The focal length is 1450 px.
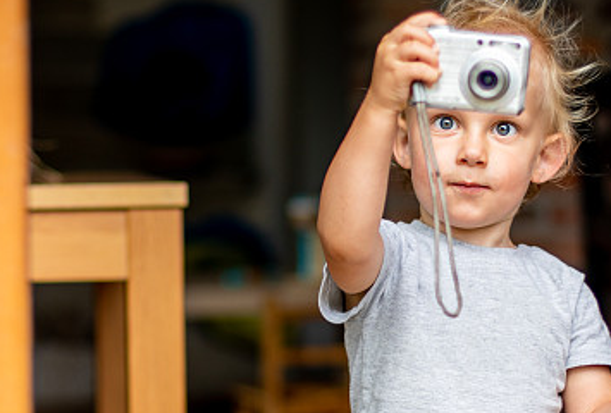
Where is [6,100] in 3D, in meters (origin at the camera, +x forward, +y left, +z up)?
(1.11, 0.23, 0.08)

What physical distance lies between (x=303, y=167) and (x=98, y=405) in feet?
9.12

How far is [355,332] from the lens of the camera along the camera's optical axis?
1350mm

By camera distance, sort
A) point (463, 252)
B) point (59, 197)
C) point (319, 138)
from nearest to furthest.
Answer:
point (463, 252)
point (59, 197)
point (319, 138)

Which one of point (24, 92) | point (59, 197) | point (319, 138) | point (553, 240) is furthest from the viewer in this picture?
point (319, 138)

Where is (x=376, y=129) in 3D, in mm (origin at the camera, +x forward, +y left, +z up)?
(1207, -59, 63)

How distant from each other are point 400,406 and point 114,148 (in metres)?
4.51

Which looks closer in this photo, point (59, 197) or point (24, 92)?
point (24, 92)

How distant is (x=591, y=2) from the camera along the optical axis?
430 centimetres

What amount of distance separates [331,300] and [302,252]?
9.72ft

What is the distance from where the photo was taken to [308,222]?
397 centimetres

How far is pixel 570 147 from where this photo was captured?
4.52 feet

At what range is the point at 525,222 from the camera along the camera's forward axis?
419 cm

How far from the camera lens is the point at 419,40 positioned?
1194mm

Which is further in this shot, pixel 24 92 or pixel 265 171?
pixel 265 171

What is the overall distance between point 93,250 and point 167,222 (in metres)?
0.09

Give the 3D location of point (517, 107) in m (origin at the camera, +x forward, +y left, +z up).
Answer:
(1.23, -0.18, 0.08)

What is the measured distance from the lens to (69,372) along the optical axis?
5370 millimetres

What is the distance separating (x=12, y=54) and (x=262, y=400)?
2773mm

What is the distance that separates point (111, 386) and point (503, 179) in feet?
4.32

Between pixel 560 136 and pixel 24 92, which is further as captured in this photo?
pixel 560 136

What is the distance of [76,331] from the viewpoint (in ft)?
18.4

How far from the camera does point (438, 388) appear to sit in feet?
4.21
